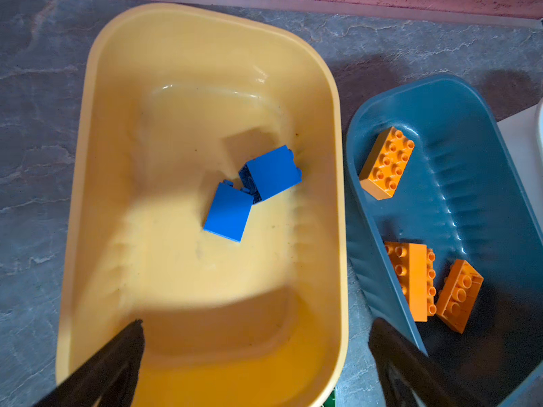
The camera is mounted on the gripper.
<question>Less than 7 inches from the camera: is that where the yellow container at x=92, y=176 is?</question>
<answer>Yes</answer>
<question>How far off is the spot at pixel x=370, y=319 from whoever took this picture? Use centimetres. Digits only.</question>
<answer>23.7</answer>
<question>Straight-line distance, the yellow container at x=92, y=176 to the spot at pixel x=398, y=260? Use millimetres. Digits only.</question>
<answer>253</answer>
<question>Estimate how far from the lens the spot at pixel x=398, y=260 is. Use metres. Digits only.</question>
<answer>0.226</answer>
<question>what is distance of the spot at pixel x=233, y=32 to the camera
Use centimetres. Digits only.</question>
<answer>16.1</answer>
